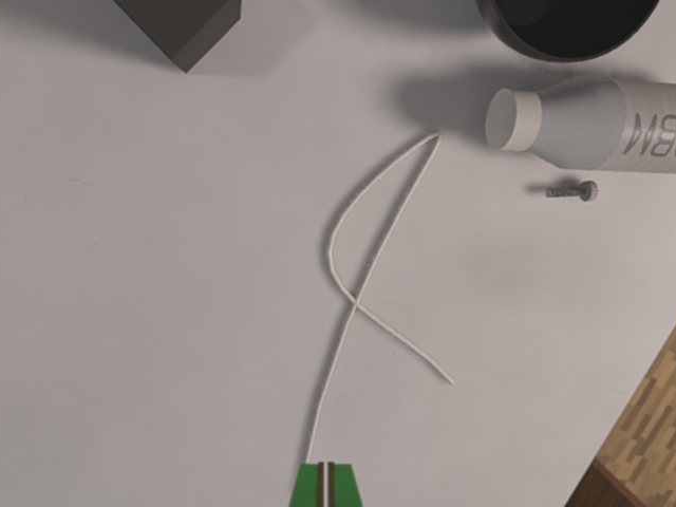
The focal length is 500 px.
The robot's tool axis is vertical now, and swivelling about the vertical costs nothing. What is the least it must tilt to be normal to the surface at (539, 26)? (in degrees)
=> 48°
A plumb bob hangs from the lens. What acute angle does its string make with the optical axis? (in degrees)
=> 19°
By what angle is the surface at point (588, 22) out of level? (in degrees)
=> 61°
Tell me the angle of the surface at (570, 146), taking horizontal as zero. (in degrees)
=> 40°
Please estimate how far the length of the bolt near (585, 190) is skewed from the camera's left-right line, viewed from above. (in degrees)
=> 1°
